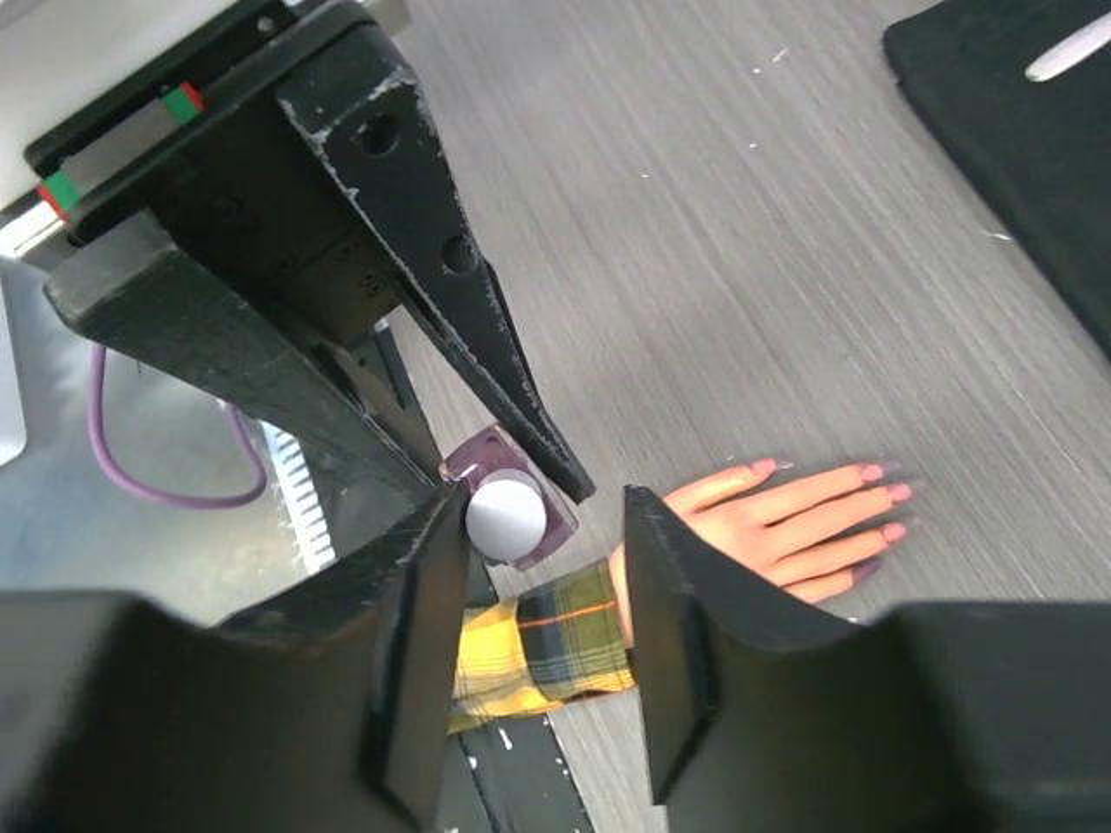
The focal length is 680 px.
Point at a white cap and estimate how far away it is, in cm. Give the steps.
Location: (507, 516)
Opposite edges: (506, 478), (506, 561)
Span in pixels = 561 - 478 = 83 px
Physical span ≈ 1.6 cm
Distance = focal length · physical span / span in pixels = 680 · 1.6 / 83 = 13.1 cm
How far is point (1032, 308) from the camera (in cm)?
37.9
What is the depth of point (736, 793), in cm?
6.2
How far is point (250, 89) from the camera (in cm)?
10.9
